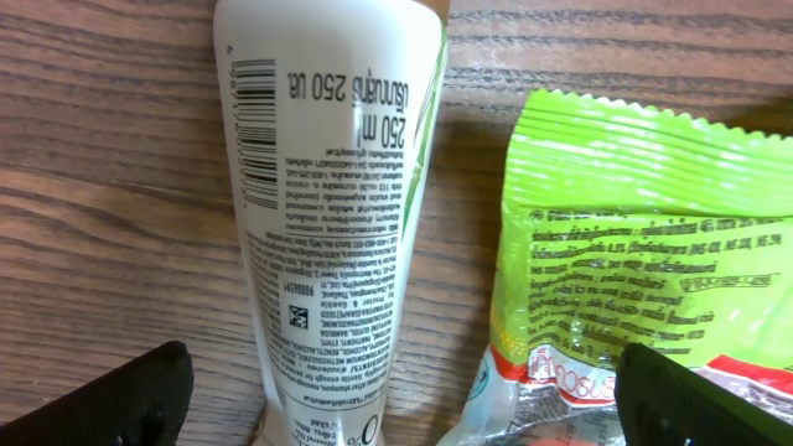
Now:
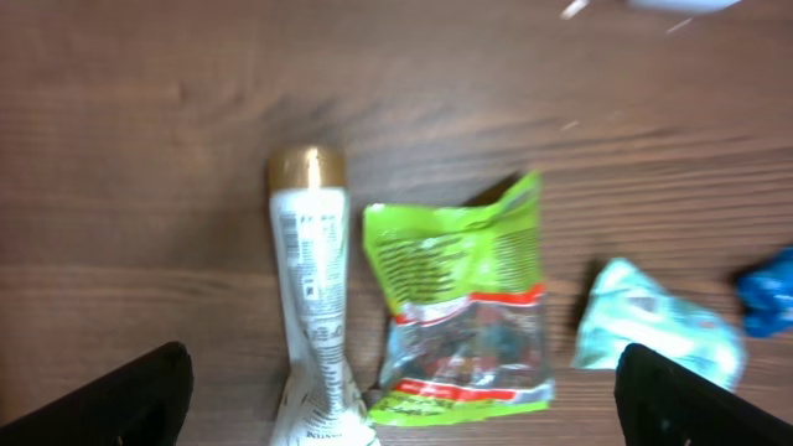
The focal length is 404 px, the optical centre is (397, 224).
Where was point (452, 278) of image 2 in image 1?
[707, 328]
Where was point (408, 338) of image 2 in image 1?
[517, 409]
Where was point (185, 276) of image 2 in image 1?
[33, 191]
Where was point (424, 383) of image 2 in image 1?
out of view
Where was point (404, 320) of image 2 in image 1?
[524, 375]
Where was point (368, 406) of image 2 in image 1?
out of view
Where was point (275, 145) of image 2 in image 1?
out of view
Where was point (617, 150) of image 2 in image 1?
out of view
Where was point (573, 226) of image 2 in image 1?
out of view
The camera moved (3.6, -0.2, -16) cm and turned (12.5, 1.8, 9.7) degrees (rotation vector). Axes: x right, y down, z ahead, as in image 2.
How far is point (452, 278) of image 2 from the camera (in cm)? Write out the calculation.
Match in image 1: (707, 328)
Lens distortion: small
Without the rotation = (707, 328) rotated by (-12.5, -1.8, -9.7) degrees = (729, 367)
Shift in x = 729 - 452 = 277 px
Pixels from centre = 729 - 397 = 332 px
Depth = (focal length * move right - pixels from centre * move ahead) / shift = (404 * 3.6 - 332 * (-16)) / 277 = (1454.4 - (-5312)) / 277 = 6766.4 / 277 = 24.4 cm
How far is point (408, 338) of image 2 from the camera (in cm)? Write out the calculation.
Match in image 1: (517, 409)
Lens distortion: small
Without the rotation = (517, 409) rotated by (-12.5, -1.8, -9.7) degrees = (559, 500)
Shift in y = 500 - 338 = 162 px
Pixels from centre = 500 - 224 = 276 px
Depth = (focal length * move down - pixels from centre * move ahead) / shift = (404 * (-0.2) - 276 * (-16)) / 162 = (-80.8 - (-4416)) / 162 = 4335.2 / 162 = 26.8 cm
